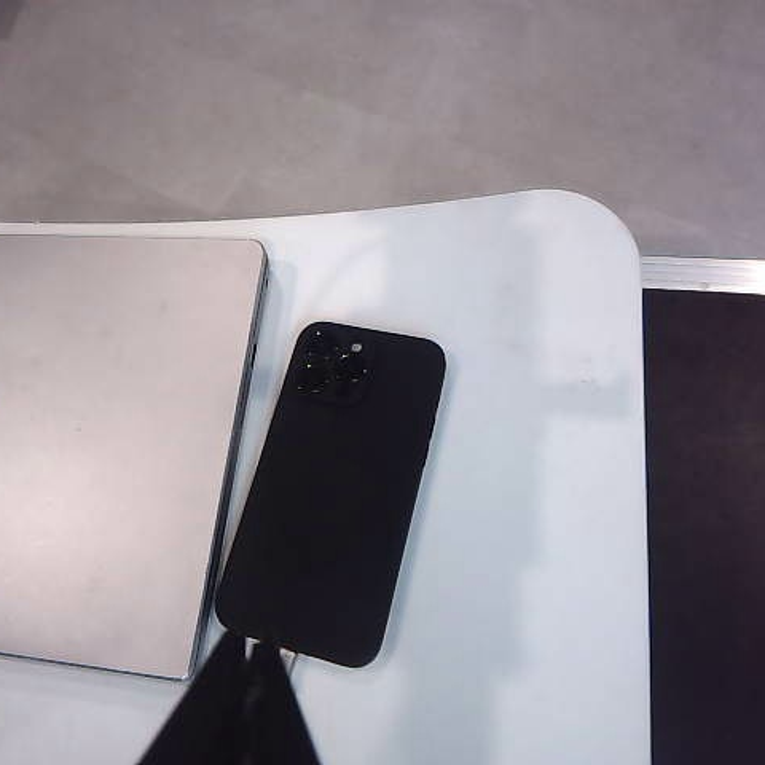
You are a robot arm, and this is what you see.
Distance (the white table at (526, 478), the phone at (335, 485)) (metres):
0.092
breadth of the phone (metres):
0.079
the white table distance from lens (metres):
0.349
